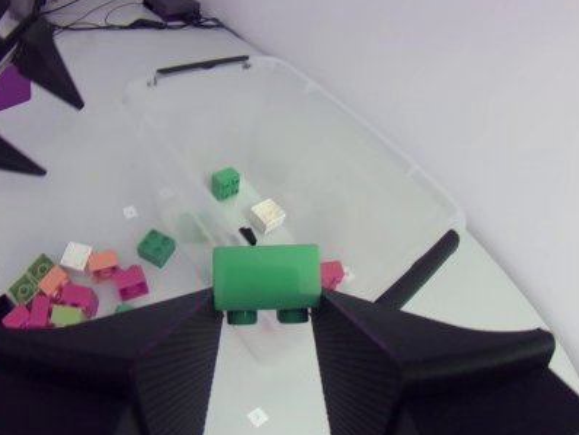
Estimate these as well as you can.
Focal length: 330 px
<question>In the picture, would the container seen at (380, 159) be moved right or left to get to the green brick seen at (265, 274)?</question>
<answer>left</answer>
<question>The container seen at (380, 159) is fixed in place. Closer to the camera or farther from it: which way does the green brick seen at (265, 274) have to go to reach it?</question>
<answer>farther</answer>
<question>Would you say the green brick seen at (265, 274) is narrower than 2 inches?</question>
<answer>yes</answer>
